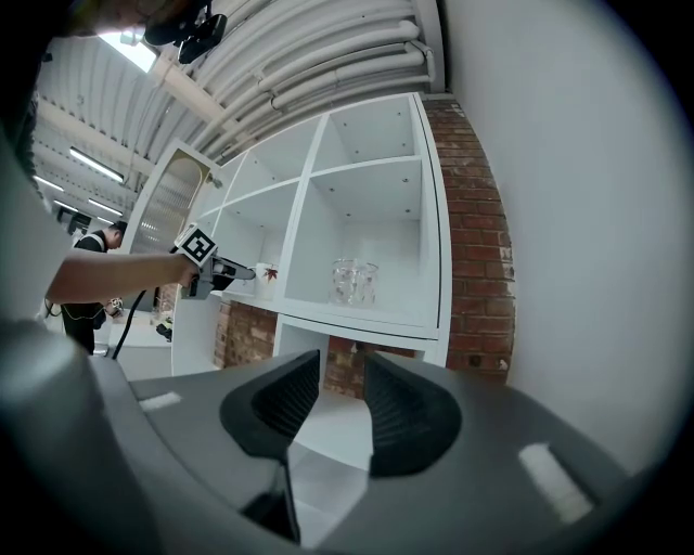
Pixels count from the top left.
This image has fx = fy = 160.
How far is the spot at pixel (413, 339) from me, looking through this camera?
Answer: 213 mm
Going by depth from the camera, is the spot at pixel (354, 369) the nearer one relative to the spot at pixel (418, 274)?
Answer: nope
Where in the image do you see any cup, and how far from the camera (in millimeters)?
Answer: (265, 280), 402 mm
